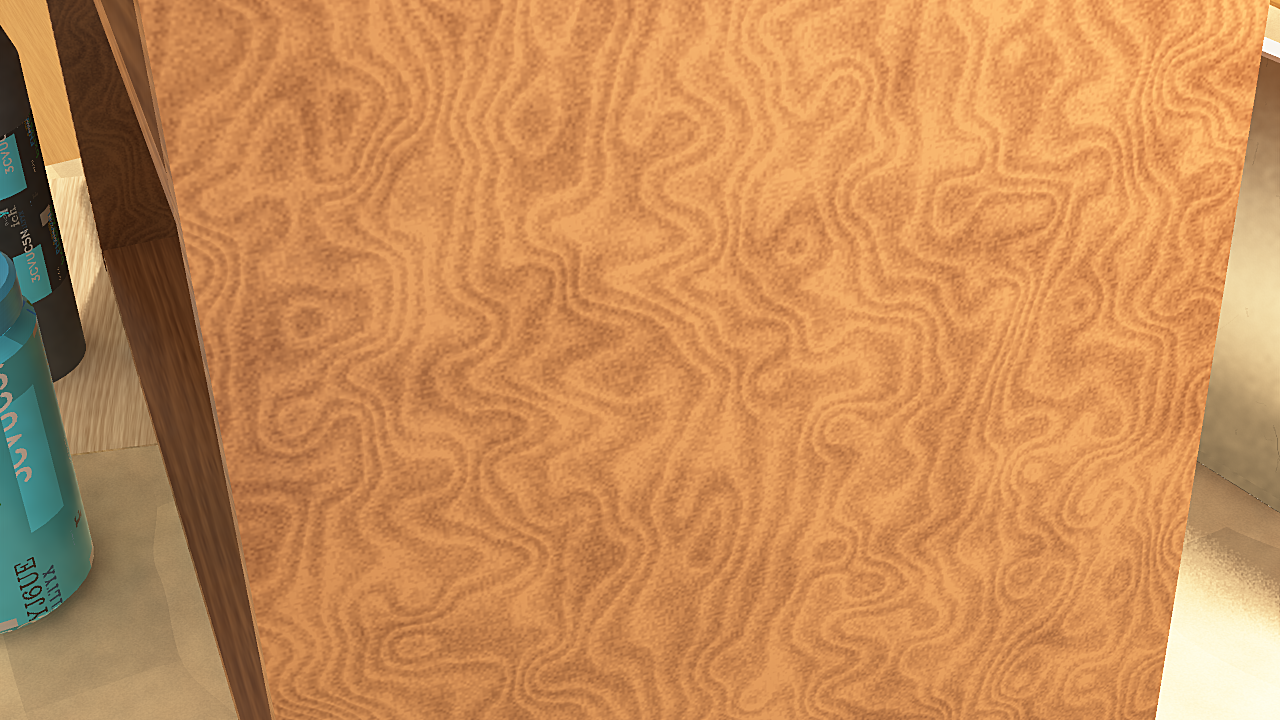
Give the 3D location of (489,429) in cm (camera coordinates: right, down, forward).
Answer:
(-3.2, 1.5, 40.3)

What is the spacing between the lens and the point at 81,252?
894 mm

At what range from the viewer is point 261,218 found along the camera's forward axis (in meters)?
0.358

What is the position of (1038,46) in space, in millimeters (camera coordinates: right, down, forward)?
(86, -68, 405)

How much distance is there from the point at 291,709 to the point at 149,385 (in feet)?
1.249

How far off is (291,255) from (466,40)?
0.177 feet

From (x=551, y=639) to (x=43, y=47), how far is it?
1.757 metres

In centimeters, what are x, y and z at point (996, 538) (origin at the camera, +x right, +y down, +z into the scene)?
(9.1, 4.5, 47.9)

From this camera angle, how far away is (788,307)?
416 millimetres

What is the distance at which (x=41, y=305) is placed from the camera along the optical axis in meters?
0.782

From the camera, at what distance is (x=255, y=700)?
61.7 centimetres

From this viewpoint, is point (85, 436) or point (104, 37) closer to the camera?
point (85, 436)

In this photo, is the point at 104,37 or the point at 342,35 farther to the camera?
the point at 104,37

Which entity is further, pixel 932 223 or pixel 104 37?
pixel 104 37

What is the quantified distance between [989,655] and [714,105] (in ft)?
0.633

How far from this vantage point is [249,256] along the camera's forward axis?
361 millimetres

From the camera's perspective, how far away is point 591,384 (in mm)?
407

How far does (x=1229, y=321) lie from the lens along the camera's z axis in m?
0.659

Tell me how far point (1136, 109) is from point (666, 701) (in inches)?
7.12

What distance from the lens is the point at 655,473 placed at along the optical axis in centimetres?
42.6

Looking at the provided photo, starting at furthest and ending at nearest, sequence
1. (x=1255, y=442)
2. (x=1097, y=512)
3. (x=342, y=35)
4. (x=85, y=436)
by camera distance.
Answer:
(x=85, y=436)
(x=1255, y=442)
(x=1097, y=512)
(x=342, y=35)

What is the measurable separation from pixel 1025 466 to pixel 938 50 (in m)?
0.122

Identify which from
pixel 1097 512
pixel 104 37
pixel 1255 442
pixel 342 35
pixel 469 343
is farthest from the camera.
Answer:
pixel 104 37
